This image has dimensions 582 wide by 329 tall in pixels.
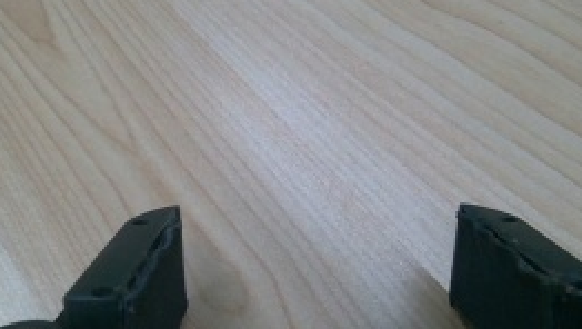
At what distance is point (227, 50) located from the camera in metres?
0.153

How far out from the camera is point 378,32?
15.9 centimetres

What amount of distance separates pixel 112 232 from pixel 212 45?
0.224 feet

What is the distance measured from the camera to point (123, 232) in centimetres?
8.0

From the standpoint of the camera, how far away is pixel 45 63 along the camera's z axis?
147 millimetres

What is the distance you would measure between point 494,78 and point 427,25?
2.9cm

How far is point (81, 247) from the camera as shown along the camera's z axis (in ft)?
0.368

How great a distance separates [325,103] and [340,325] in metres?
0.065

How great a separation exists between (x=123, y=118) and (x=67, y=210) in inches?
1.21

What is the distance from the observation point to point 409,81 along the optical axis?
14.7 cm

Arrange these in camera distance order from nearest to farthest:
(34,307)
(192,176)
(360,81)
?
(34,307)
(192,176)
(360,81)

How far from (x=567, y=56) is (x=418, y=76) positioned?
0.049 m

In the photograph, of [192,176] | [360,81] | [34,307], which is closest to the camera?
[34,307]

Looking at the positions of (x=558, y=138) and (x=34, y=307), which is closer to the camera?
(x=34, y=307)

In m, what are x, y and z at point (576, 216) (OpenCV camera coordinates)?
(0.072, 0.013, 0.122)

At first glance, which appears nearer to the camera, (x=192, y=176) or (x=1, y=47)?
(x=192, y=176)

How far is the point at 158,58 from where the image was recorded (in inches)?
5.87

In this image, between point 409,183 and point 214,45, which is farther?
point 214,45

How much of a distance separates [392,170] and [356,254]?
0.027 meters

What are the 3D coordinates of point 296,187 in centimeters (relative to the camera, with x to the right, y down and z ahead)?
(0.1, 0.6, 12.4)

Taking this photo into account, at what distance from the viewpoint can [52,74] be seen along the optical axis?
0.144 metres

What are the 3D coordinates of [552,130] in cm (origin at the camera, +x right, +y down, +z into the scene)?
(7.3, -0.9, 13.9)

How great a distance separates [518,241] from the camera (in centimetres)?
7.5
